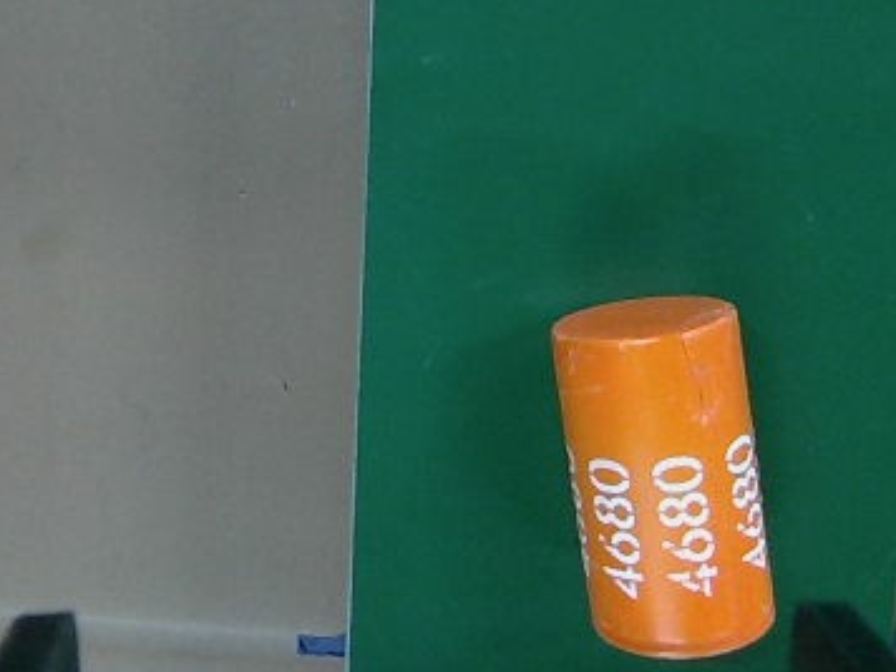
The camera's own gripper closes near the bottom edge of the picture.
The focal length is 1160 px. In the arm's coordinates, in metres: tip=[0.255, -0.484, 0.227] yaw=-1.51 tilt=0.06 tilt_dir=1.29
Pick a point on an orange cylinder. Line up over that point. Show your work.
Orange cylinder: at (648, 366)
Going straight down, the gripper lands at: (422, 389)
Error right in the image ~ 0.050 m
Error up in the image ~ 0.016 m
Image right, in the arm's axes = (cos(yaw), sin(yaw)) = (cos(-1.51), sin(-1.51)) = (0.061, -0.998)
Image up, in the arm's axes = (-sin(yaw), cos(yaw)) = (0.998, 0.061)
Move = error right * image right + error up * image up = 0.050 * (0.061, -0.998) + 0.016 * (0.998, 0.061) = (0.019, -0.049) m
Goal = tip + move = (0.255, -0.484) + (0.019, -0.049) = (0.274, -0.533) m
Distance to move = sqrt(0.019**2 + (-0.049)**2) = 0.053 m
Lined up already (within 0.02 m)? 0.053 >= 0.02, so no
